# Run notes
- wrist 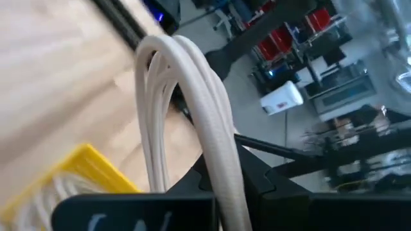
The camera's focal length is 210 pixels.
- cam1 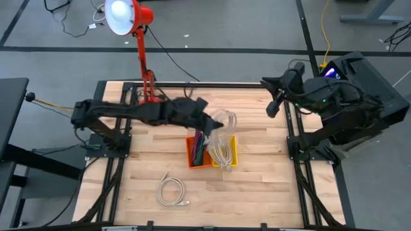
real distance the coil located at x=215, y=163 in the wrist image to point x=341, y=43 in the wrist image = 4.8 meters.
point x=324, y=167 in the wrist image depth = 0.5 meters.
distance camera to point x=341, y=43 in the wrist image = 3.9 meters.
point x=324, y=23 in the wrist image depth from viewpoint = 3.6 meters.
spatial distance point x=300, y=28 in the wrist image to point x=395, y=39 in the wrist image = 1.7 meters.
